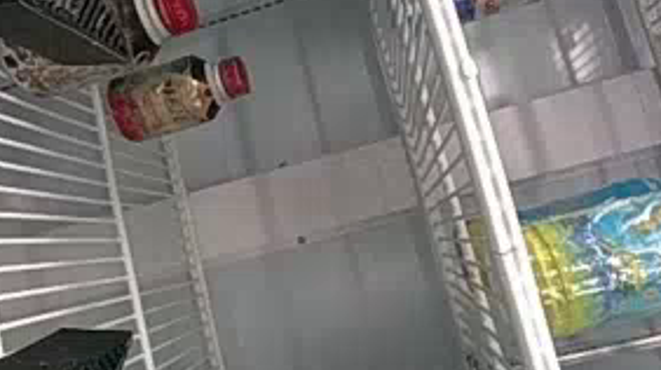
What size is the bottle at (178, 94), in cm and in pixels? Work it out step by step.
Actual span ~ 13.1 cm
Edges: (113, 115), (248, 74)
Span in the image = sqrt((248 - 113)**2 + (115 - 74)**2) = 141 px
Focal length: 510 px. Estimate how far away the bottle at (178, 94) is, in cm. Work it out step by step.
Depth = focal length * actual span / span in the image = 510 * 13.1 / 141 = 47.4 cm
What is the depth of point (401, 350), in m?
0.588
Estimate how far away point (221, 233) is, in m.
0.609
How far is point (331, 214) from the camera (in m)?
0.591
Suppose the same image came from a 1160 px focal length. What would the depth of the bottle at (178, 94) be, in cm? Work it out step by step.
Depth = focal length * actual span / span in the image = 1160 * 13.1 / 141 = 107.8 cm
